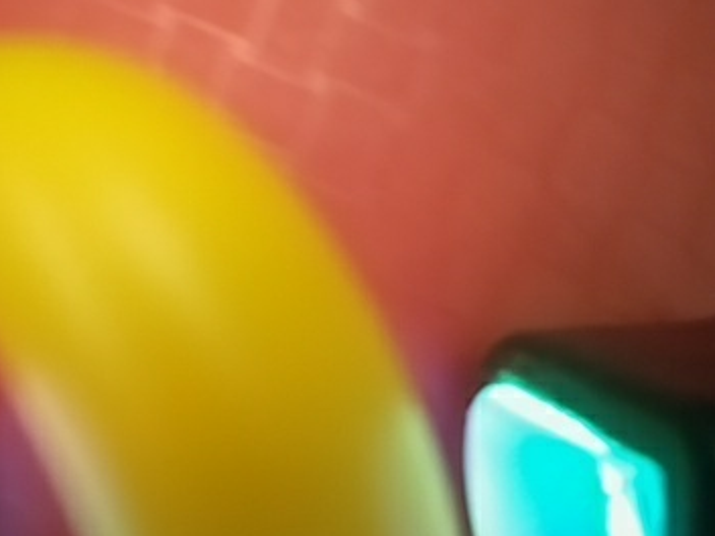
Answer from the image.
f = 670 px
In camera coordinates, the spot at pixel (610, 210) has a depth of 3 in.
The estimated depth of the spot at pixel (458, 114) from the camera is 3 in.
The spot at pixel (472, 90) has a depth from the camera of 3 in.
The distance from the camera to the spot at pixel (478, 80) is 3 in.
